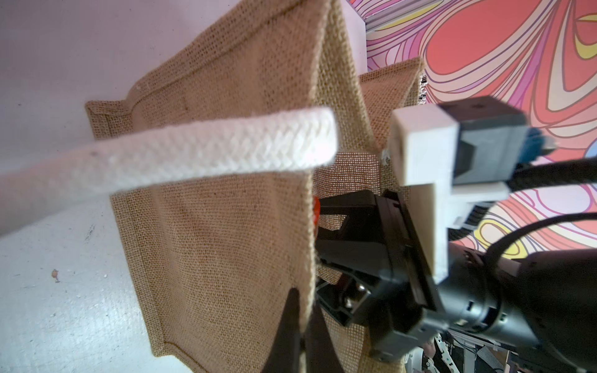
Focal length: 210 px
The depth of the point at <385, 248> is 138 mm.
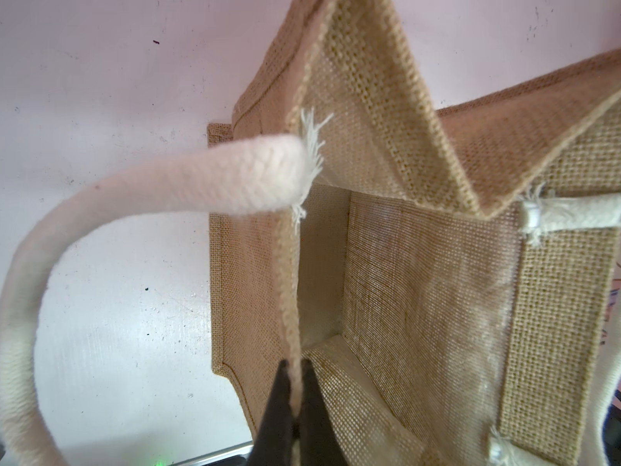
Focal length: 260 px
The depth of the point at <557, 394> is 122 mm.
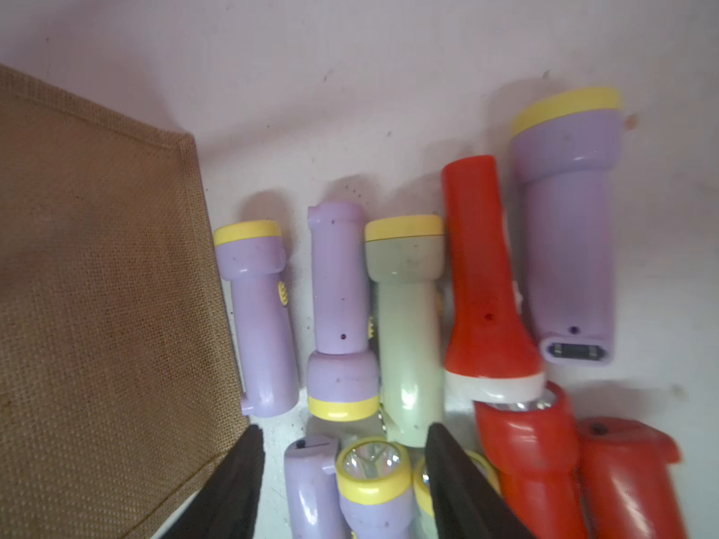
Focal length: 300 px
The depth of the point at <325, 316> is 180 mm.
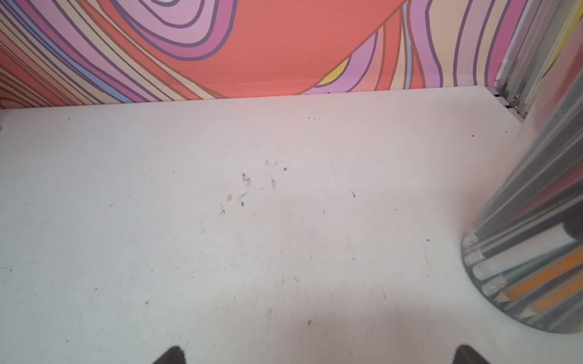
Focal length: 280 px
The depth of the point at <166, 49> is 396 mm.
